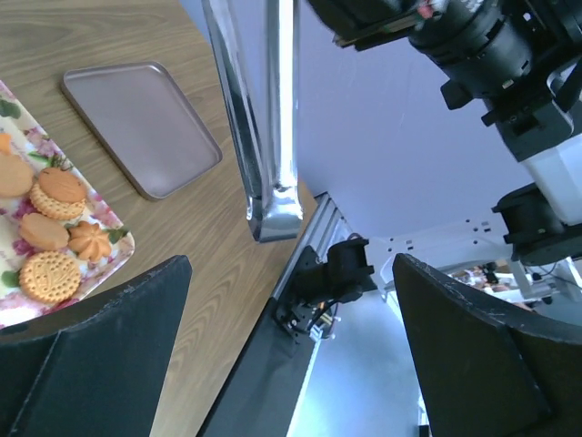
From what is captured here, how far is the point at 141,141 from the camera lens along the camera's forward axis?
1.570 ft

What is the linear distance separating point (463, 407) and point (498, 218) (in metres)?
0.473

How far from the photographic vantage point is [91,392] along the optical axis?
80 millimetres

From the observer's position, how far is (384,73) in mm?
700

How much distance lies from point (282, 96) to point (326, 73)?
61.1 cm

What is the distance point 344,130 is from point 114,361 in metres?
0.747

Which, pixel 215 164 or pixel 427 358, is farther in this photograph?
pixel 215 164

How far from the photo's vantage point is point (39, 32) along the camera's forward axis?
1.373ft

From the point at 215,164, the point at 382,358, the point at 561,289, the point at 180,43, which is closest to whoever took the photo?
the point at 215,164

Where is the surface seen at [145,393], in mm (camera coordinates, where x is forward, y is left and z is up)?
(107, 45, -53)

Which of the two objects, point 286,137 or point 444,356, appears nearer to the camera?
point 444,356

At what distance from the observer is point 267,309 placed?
55.0cm

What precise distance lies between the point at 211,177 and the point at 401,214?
485 mm

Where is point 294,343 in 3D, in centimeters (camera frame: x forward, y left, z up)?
(56.5, 0.0, -19.5)

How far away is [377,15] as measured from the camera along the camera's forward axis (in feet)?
0.627

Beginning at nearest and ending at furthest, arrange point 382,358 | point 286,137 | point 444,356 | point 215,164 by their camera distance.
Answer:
point 444,356, point 286,137, point 215,164, point 382,358

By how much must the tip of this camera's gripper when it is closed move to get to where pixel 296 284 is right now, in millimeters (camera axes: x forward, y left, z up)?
(463, -7, -91)

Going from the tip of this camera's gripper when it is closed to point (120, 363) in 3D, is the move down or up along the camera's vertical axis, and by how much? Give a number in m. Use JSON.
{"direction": "down", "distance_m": 0.020}

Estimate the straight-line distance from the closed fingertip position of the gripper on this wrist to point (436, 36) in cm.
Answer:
17.9

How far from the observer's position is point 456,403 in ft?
0.306

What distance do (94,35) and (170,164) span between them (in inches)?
7.91

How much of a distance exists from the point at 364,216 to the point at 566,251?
46.6cm

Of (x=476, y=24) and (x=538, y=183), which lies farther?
(x=538, y=183)

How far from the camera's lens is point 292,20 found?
6.70 inches

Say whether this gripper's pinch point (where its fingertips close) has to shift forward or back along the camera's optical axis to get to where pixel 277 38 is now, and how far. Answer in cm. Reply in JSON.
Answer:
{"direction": "forward", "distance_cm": 2.0}

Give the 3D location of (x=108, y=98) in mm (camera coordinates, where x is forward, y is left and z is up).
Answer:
(461, 243, 160)

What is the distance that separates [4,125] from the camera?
345 millimetres
